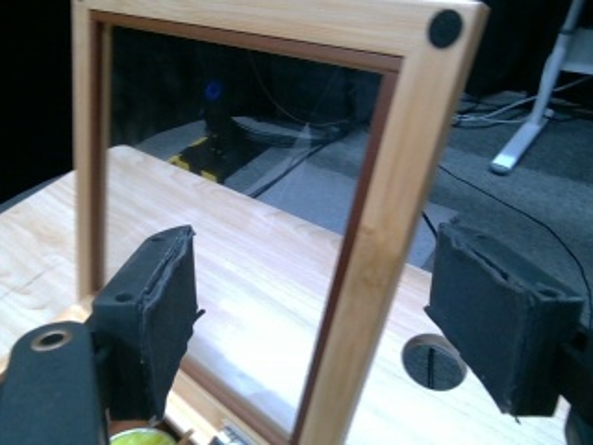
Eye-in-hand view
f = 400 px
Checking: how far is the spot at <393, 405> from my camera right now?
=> 31 centimeters
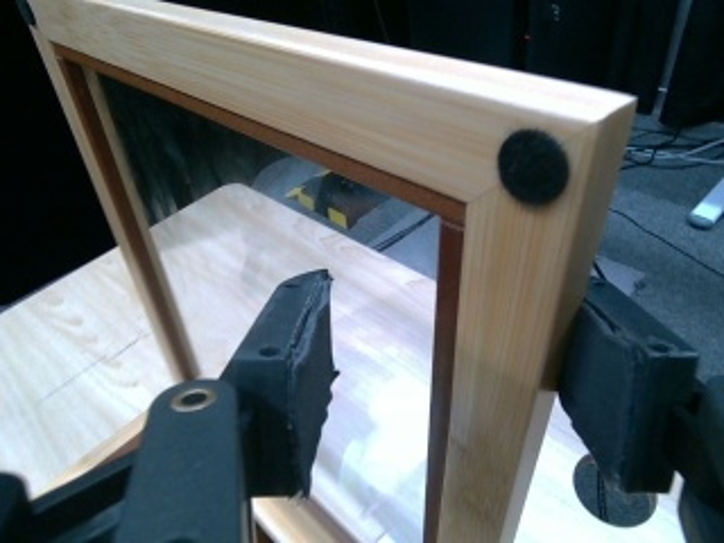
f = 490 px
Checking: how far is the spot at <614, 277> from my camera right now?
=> 129 centimeters
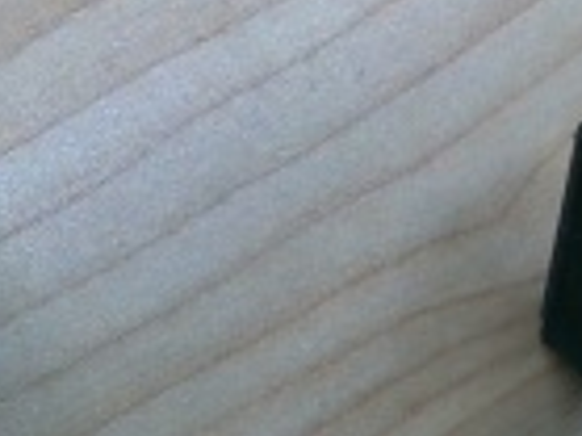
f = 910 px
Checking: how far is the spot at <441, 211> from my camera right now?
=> 11 centimeters
